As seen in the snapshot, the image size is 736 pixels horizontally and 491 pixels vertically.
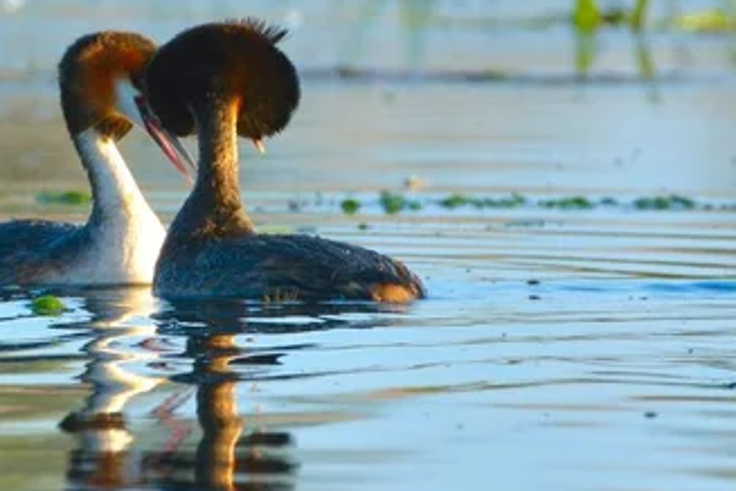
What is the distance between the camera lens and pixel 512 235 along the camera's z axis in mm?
12370

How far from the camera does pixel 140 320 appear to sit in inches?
406

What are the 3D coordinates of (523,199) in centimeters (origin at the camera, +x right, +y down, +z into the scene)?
(60, -18, 1348)

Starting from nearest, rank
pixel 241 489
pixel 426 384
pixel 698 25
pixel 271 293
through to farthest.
1. pixel 241 489
2. pixel 426 384
3. pixel 271 293
4. pixel 698 25

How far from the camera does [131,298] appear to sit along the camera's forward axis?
36.5ft

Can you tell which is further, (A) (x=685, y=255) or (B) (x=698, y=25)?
(B) (x=698, y=25)

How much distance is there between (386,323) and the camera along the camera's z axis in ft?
32.3

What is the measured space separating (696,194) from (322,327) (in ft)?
14.3

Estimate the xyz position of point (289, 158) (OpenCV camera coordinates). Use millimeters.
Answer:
(-358, -394, 15773)

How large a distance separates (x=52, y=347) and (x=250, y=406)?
1475 mm

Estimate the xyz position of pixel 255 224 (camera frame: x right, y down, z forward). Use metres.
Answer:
(-0.42, -0.08, 12.96)

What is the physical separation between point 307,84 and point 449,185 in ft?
16.5

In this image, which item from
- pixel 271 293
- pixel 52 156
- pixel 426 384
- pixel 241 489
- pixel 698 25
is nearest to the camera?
pixel 241 489

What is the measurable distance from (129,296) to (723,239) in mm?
2242

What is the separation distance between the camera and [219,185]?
37.8 feet

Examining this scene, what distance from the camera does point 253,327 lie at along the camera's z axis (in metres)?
9.88

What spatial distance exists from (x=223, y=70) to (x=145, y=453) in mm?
4083

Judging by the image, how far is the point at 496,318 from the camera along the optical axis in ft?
32.6

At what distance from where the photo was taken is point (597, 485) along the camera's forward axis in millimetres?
7009

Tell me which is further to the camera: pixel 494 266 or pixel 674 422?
pixel 494 266

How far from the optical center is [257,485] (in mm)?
7017

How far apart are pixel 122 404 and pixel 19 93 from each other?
10983 millimetres

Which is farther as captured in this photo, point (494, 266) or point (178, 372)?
point (494, 266)
